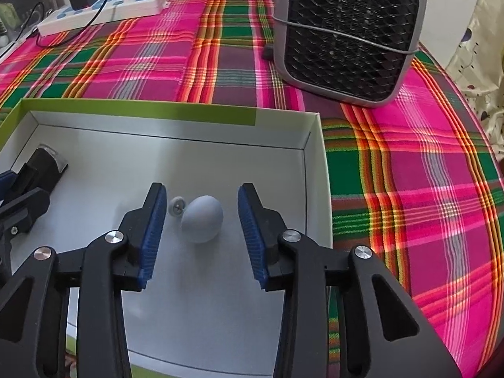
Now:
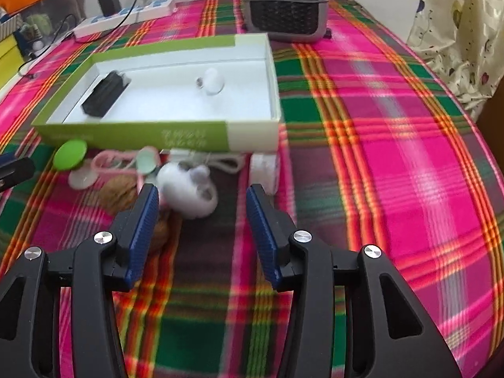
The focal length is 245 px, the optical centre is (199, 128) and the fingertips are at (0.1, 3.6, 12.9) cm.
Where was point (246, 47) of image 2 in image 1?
[273, 129]
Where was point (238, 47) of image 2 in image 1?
[259, 126]
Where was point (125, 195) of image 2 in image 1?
out of view
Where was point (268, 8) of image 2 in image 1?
[318, 45]
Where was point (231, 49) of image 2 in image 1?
[246, 128]
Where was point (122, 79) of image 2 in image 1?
[55, 162]
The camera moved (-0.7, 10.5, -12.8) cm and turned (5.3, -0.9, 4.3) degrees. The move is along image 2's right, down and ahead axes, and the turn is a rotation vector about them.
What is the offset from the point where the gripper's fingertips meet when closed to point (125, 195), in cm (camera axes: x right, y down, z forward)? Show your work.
In image 1: out of view, so can't triangulate
Depth by eye ≈ 15.4 cm
Right of the camera ≈ -4.9 cm
Down from the camera ≈ 4.4 cm
Offset = (right, down, depth) - fingertips = (-4.9, 4.4, 15.4) - (0.1, 3.6, 12.9) = (-5.0, 0.8, 2.5) cm
If I closed now, would that point be between the fingertips? no
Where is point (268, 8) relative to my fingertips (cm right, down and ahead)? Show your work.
In image 1: (318, 45)
Lens distortion: too large to triangulate
Depth by eye ≈ 28.4 cm
Right of the camera ≈ 9.0 cm
Down from the camera ≈ -15.7 cm
Offset = (right, down, depth) - fingertips = (9.0, -15.7, 28.4) - (0.1, 3.6, 12.9) = (8.9, -19.3, 15.5) cm
If I closed now, would that point be between the fingertips? no
